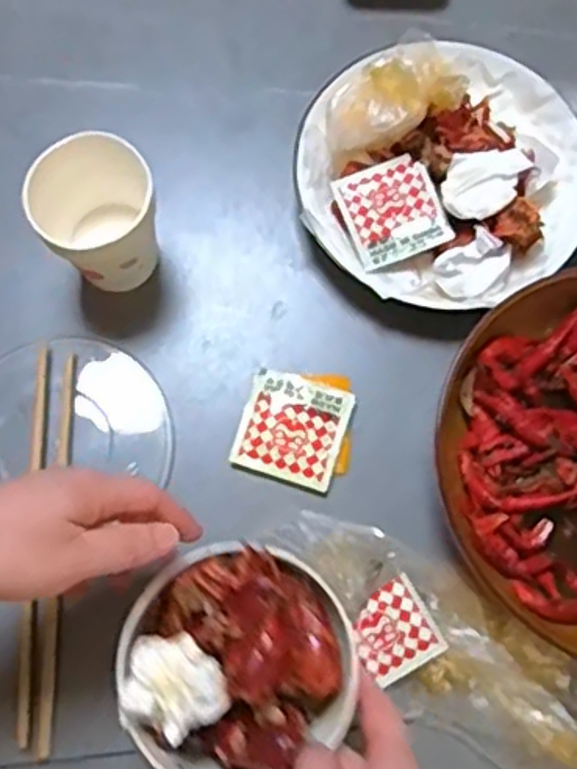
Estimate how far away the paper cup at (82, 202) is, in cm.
55.6
